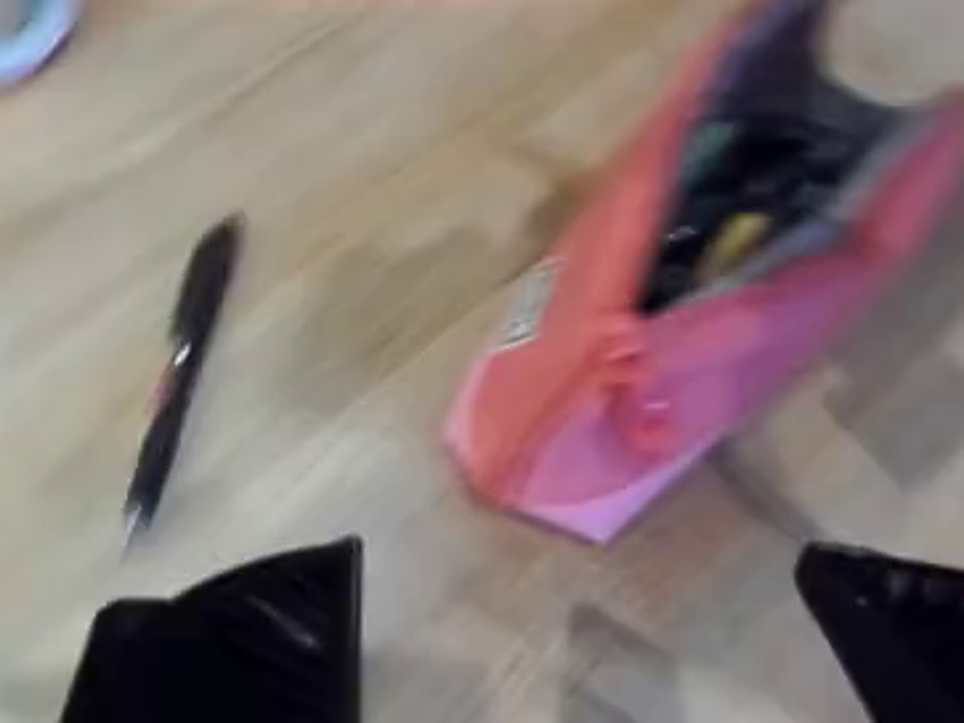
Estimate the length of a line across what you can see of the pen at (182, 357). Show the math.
Actual size ≈ 13.3 cm
Endpoints: (127, 540), (225, 220)
Size in the image = √((225 - 127)² + (540 - 220)²) = 335 px
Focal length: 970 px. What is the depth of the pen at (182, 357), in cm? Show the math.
Distance = focal length × actual size / size in the image = 970 × 13.3 / 335 = 38.5 cm
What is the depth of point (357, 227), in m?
0.399
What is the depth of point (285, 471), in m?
0.365
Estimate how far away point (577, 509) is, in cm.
34.5
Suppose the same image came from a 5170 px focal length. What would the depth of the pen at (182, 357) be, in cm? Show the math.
Distance = focal length × actual size / size in the image = 5170 × 13.3 / 335 = 205.3 cm
